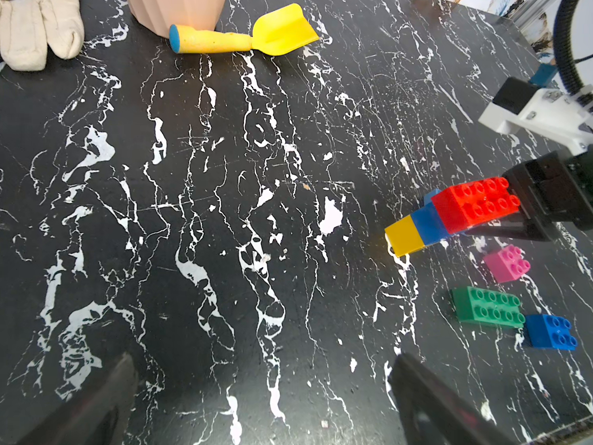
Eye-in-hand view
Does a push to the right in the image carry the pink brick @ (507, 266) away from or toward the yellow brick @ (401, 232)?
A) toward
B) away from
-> B)
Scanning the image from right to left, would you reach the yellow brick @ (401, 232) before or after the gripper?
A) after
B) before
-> B)
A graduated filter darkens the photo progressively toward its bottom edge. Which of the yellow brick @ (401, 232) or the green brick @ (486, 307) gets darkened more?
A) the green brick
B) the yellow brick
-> A)
